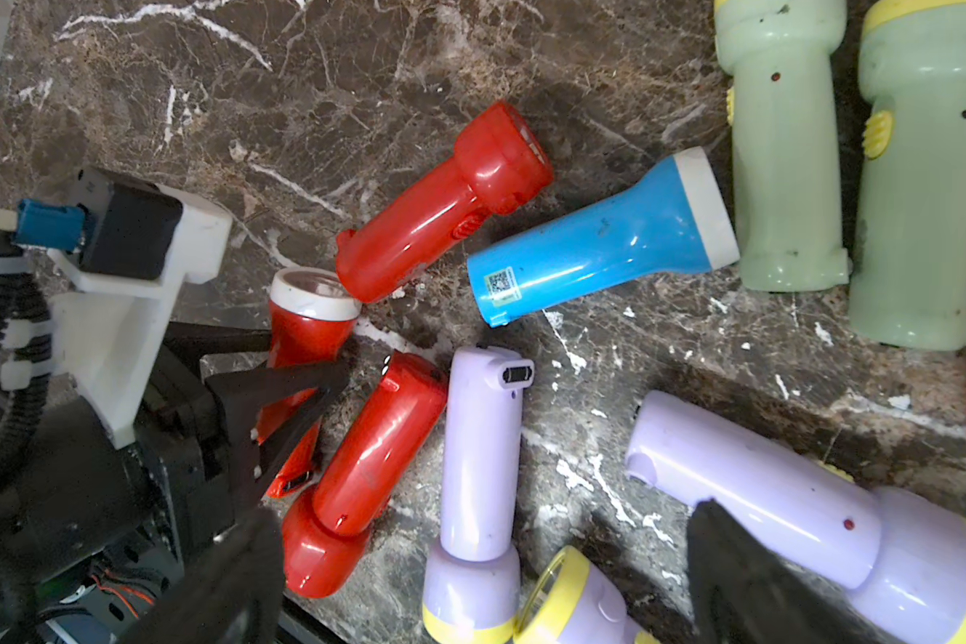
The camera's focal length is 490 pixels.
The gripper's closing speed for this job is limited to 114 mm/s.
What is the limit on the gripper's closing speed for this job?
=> The gripper's closing speed is limited to 114 mm/s.
Tell me which way, left or right, the TCP should go for the whole blue flashlight at x=600, y=239. Answer in a sentence.
=> The side of the gripper that the whole blue flashlight at x=600, y=239 is on is the right.
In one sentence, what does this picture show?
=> It shows colourful plastic flashlights spread over a dark marbled surface, with black robotic gripper parts in view.
What is the projected distance from the fingertips to the whole blue flashlight at x=600, y=239 along the approach direction in inches? Answer in a sentence.
=> For the fingertips to be even with the whole blue flashlight at x=600, y=239, the arm must advance 5.0 inches.
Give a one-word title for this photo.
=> Flashlights
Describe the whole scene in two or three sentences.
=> Several plastic flashlights in red, blue, pale green and light purple lie scattered on a dark brown, marbled surface with white veins and specks. On the left, a black robotic gripper with a white bracket and cables reaches in near the red flashlights. Dark, blurry gripper parts also show along the bottom edge.
